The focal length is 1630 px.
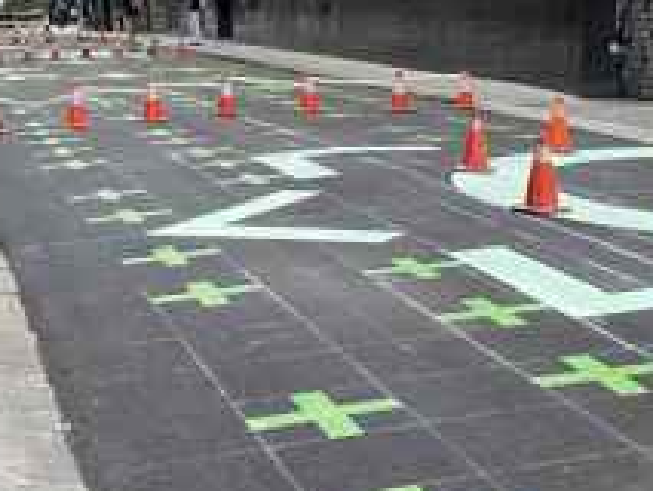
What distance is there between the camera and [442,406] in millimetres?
6044

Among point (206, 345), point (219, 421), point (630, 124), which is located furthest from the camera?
point (630, 124)

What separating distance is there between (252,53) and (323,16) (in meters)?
3.27

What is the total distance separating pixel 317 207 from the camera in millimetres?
11194

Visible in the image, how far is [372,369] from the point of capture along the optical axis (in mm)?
6656

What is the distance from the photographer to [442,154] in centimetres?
1429

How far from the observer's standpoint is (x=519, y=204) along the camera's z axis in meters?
10.9

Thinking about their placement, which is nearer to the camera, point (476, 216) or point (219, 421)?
point (219, 421)

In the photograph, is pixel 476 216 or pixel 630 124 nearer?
pixel 476 216

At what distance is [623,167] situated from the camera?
43.4 feet

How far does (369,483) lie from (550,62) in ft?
57.0

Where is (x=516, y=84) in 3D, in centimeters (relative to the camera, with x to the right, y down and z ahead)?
(273, -231, 2324)

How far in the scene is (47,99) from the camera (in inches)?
903

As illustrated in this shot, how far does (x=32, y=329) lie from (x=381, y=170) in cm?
577

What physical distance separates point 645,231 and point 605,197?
1.57m

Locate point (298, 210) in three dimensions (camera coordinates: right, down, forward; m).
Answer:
(-0.18, -0.24, 11.09)

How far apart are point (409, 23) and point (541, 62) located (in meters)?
6.26

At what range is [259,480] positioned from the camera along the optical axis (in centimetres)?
531

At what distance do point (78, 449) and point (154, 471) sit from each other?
1.40 feet

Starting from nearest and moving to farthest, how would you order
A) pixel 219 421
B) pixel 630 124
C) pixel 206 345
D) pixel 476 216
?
pixel 219 421
pixel 206 345
pixel 476 216
pixel 630 124

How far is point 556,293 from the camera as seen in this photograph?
8.00 metres

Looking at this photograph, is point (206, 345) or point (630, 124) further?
point (630, 124)

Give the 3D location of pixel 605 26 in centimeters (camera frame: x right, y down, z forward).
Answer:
(362, -284, 2093)
